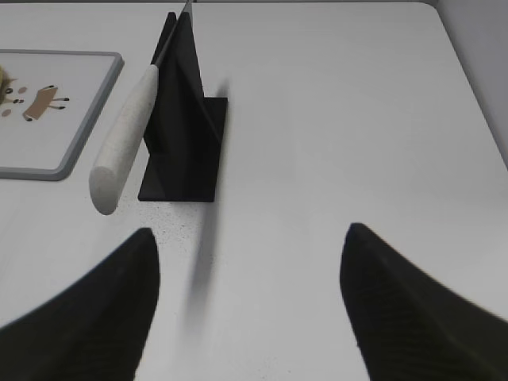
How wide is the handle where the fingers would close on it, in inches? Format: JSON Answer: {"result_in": 0.8}
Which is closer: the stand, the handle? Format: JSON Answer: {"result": "handle"}
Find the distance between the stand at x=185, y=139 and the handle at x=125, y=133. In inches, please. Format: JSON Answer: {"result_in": 5.5}
